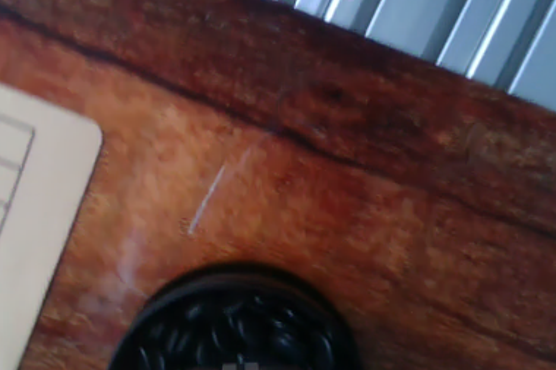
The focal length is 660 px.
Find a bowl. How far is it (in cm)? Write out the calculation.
Location: (236, 321)
Endpoints: (124, 337), (346, 325)
Size in pixels = sqrt((346 - 124)^2 + (337 - 325)^2) = 222 px
Real size: about 10.9 cm
Depth = focal length * real size / size in pixels = 660 * 10.9 / 222 = 32.4 cm
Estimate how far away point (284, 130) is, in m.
0.354
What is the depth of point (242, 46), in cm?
35.0
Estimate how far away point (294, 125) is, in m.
0.353
